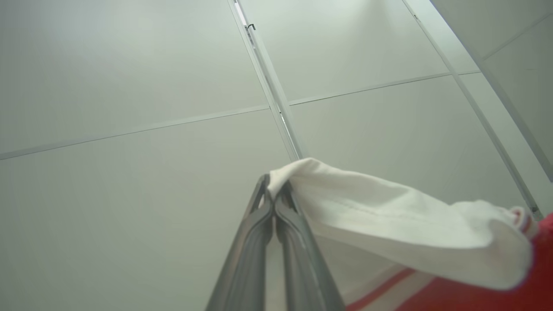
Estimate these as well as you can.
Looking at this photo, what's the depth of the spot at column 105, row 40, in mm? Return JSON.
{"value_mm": 644}
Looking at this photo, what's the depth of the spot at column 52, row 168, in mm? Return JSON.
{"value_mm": 519}
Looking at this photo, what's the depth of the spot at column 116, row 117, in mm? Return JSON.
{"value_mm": 598}
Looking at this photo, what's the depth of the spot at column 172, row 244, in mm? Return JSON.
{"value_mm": 553}
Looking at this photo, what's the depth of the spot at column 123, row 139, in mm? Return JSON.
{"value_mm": 587}
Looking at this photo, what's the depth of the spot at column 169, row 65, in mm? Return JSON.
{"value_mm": 676}
